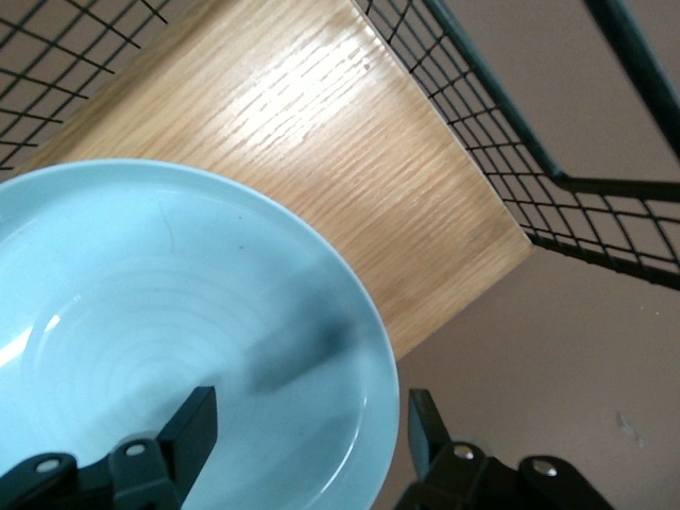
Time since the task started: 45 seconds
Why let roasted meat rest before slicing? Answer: Resting helps the meat keep its juices when it is cut.
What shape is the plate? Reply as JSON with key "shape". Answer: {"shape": "round"}
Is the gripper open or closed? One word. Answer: Open
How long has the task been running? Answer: 45 seconds
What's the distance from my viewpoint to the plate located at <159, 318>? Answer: About 15.7 centimetres from the camera.
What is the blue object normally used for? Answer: It is normally used for serving and eating food.
